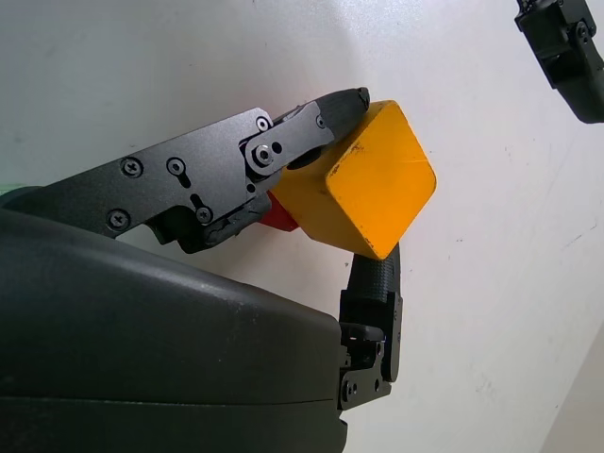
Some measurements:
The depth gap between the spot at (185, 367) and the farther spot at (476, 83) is 10.6 inches.
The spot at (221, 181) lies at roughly 3.5 inches from the camera.
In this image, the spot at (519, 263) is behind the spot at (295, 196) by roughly 10.4 inches.
